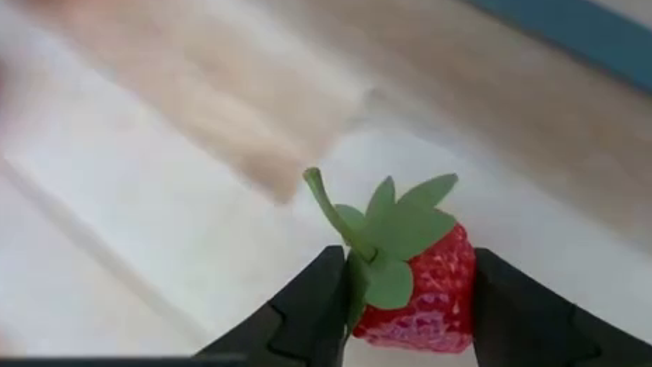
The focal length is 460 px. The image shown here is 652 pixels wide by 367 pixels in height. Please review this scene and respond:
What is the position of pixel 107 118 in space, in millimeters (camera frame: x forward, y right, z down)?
(154, -71, -21)

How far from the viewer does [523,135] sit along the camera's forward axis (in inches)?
4.69

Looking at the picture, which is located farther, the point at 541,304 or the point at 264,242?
the point at 264,242

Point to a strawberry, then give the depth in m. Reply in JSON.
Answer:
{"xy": [409, 287], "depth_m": 0.091}

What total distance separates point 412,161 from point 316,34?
0.161 feet

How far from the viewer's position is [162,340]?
13.8cm

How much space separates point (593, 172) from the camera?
4.45 inches

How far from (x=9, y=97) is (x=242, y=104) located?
87mm

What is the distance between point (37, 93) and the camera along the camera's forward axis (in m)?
0.163

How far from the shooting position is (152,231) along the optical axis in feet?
0.473

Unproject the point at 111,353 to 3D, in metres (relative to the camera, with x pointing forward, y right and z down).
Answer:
(0.142, -0.064, 0.051)

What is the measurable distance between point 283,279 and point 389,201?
0.042 metres

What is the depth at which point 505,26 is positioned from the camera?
0.125 meters

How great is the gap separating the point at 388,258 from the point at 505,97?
5.9 cm

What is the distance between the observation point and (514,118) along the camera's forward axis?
0.395 feet

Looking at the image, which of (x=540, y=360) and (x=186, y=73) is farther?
(x=186, y=73)

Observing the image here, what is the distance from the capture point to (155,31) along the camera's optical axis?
155mm

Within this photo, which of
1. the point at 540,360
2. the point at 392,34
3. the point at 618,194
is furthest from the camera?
the point at 392,34
